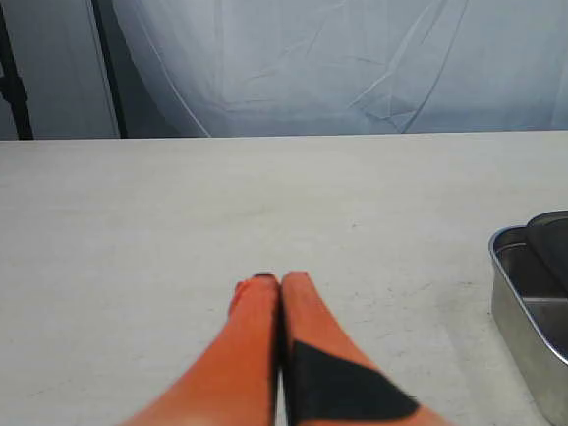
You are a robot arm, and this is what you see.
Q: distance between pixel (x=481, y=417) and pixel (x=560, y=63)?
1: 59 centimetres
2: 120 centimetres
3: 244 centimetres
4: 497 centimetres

1: 59 centimetres

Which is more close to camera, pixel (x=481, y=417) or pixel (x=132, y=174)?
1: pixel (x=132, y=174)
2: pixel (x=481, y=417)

2: pixel (x=481, y=417)

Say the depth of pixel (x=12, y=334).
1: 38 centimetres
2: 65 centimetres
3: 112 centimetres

1: 38 centimetres

